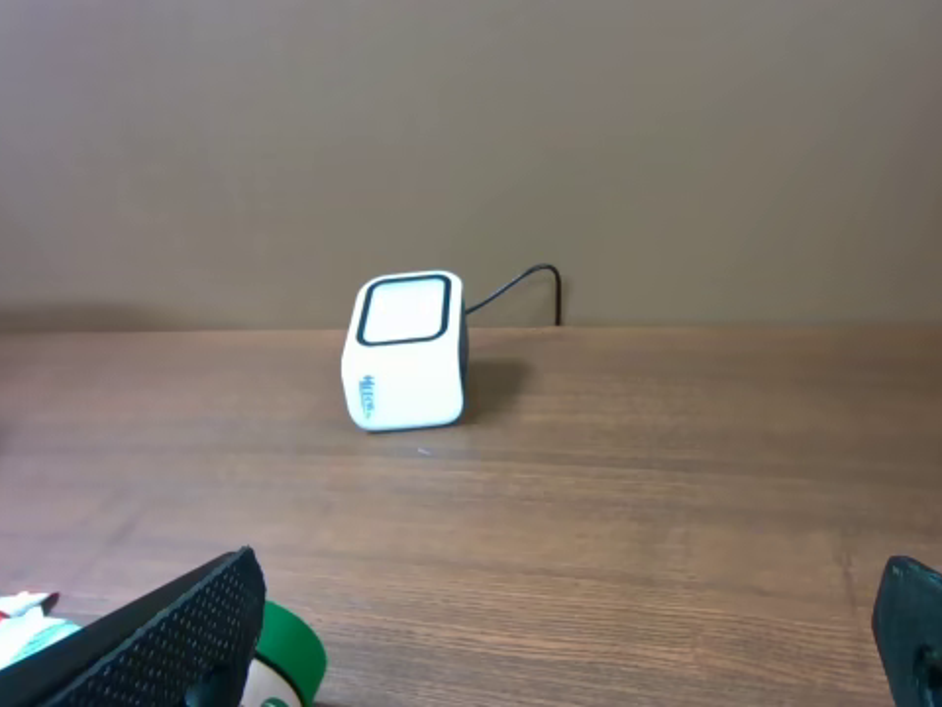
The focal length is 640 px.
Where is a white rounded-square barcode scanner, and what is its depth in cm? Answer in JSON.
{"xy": [403, 364], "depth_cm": 47.6}
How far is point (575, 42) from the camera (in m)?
0.527
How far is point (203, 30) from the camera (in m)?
0.577
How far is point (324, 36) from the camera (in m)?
0.560
